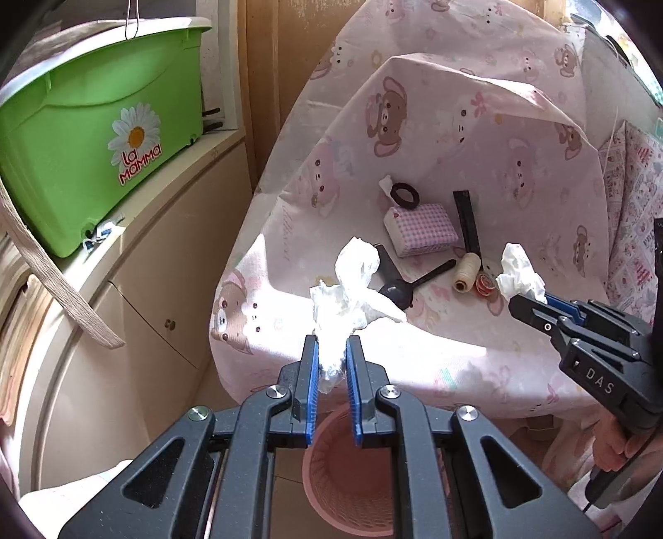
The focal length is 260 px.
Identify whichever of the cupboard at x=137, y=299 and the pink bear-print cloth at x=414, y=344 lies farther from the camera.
the cupboard

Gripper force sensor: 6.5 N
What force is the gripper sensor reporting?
The gripper force sensor reports 6.5 N.

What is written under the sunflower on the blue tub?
The tub is green, with a white daisy above "La Mamma".

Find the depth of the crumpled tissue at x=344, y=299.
5.0 inches

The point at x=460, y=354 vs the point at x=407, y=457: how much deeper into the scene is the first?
5.9 inches

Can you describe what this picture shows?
Black gripper jaws hold crumpled white tissue over a pale pink printed cloth with small items on it, beside a cream cabinet with a plastic tub on top.

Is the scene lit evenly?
No, bright patches and shadows.

